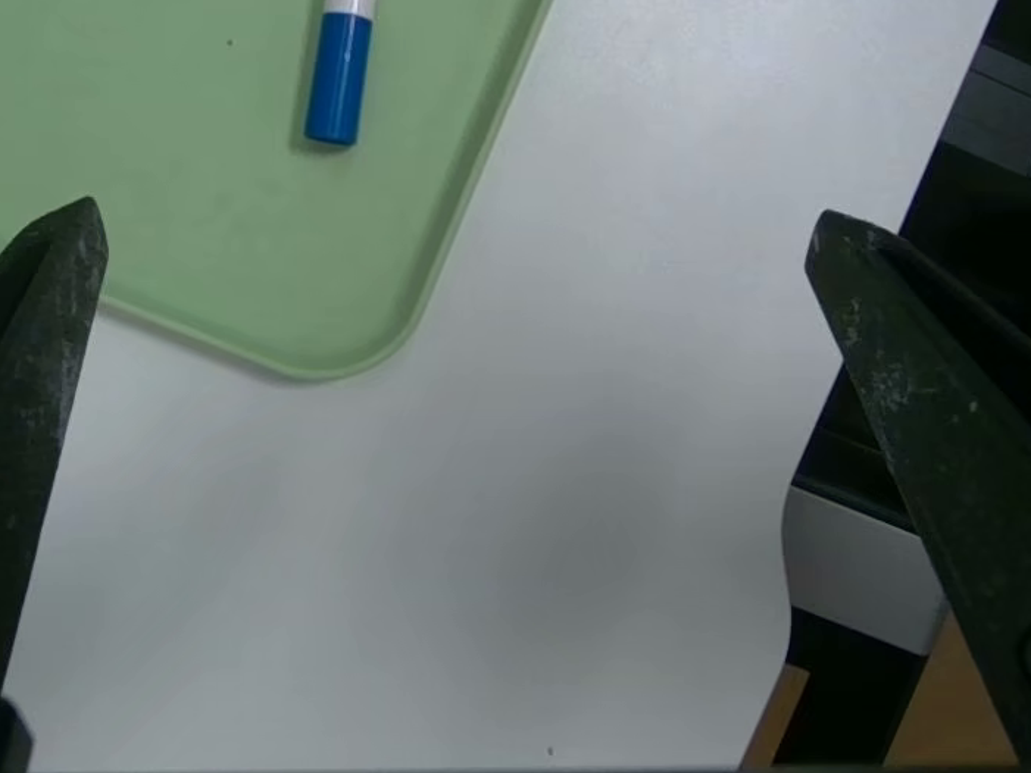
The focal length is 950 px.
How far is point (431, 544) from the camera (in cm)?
31.3
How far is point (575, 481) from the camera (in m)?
0.315
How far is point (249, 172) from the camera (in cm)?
30.0
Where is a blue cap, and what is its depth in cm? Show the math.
Location: (341, 53)
Endpoints: (329, 142), (347, 13)
Apparent size = sqrt((347 - 329)^2 + (142 - 13)^2) = 130 px
Physical size: about 3.9 cm
Depth = focal length * physical size / apparent size = 950 * 3.9 / 130 = 28.5 cm
